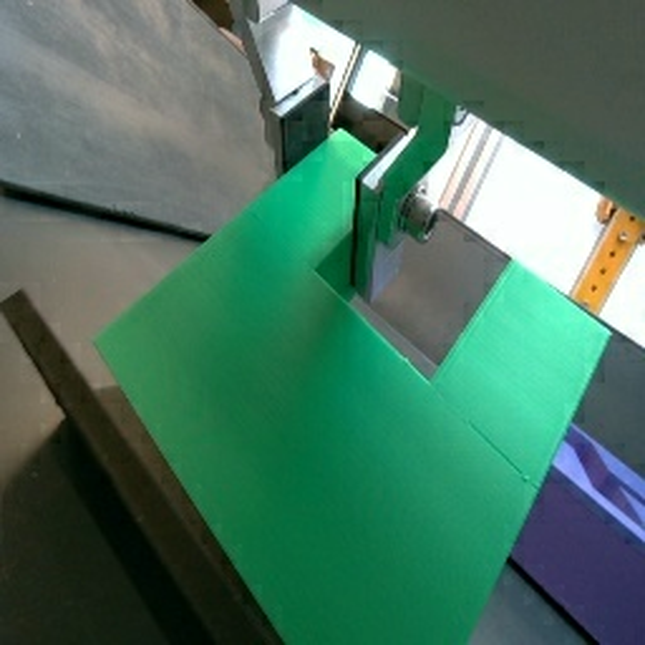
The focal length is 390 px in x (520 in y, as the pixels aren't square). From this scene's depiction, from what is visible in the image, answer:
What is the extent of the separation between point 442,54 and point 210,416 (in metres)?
0.076

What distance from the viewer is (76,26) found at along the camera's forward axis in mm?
284

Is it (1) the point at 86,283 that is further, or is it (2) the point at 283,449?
(1) the point at 86,283

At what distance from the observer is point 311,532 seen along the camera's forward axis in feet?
0.276

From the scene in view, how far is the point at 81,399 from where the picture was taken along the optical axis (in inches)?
3.55

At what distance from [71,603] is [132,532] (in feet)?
0.074

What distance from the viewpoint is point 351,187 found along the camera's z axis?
5.22 inches

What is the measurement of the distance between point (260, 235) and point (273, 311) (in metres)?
0.022

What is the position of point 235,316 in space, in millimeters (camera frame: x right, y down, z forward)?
(-22, -1, 108)

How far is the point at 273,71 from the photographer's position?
0.123 metres

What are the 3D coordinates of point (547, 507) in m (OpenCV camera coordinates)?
(0.134, 0.080, 0.224)

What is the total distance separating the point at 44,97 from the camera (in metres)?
0.251

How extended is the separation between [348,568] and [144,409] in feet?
0.184

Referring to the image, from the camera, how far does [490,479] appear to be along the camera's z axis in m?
0.090

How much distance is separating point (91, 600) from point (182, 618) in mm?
23

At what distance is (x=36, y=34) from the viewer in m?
0.255

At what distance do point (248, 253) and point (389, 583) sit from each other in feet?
0.250

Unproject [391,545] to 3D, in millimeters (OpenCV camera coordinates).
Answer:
(16, 36, 83)

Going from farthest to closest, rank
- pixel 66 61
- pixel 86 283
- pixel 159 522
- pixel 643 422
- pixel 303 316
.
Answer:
pixel 643 422, pixel 66 61, pixel 86 283, pixel 303 316, pixel 159 522

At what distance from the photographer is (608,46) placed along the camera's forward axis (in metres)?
0.052

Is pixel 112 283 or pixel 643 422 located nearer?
pixel 112 283

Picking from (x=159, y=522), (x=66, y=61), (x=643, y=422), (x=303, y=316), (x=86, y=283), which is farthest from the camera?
(x=643, y=422)

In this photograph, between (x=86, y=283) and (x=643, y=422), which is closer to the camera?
(x=86, y=283)
